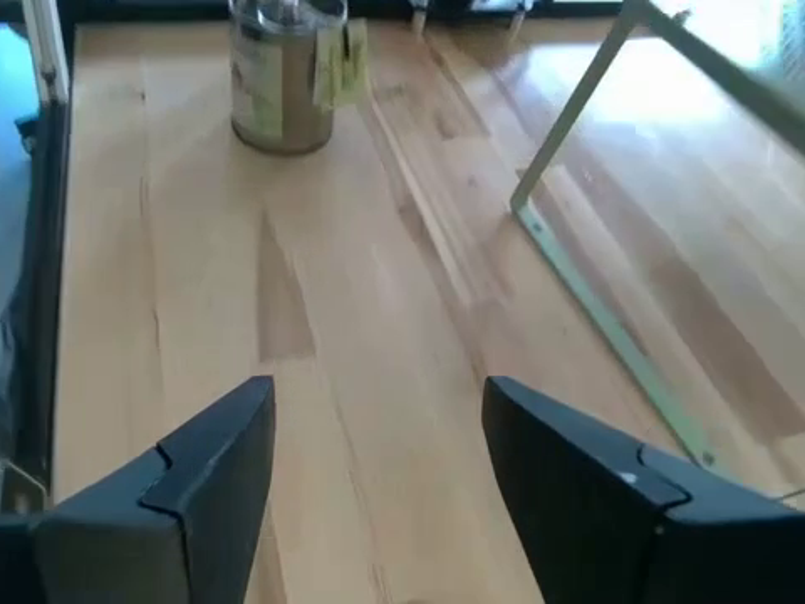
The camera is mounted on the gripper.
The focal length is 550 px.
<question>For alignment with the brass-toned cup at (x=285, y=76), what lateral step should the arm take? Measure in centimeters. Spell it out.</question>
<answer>left four centimetres</answer>
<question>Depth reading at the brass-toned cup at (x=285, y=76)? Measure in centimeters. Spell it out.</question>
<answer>thirty-four centimetres</answer>
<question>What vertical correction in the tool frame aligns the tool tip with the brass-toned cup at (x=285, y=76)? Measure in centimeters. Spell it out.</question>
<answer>up seven centimetres</answer>
